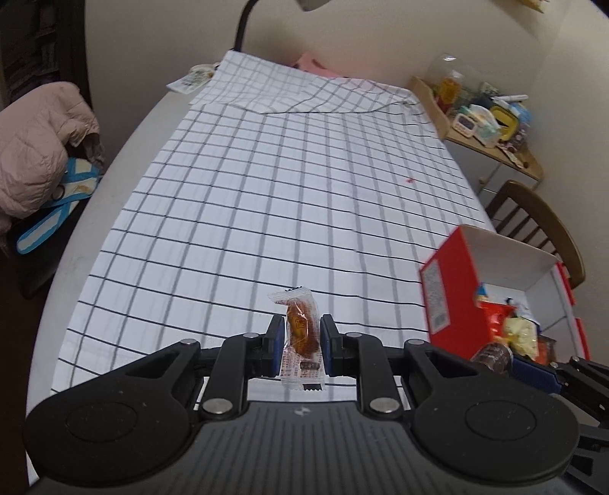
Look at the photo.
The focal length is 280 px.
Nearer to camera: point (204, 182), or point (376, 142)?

Point (204, 182).

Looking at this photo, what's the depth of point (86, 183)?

70.3 cm.

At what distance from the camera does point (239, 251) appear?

36.1 cm.

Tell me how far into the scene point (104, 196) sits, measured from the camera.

36.0 cm.

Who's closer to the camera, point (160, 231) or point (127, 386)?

Point (127, 386).

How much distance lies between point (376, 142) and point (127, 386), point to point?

67.6 cm.

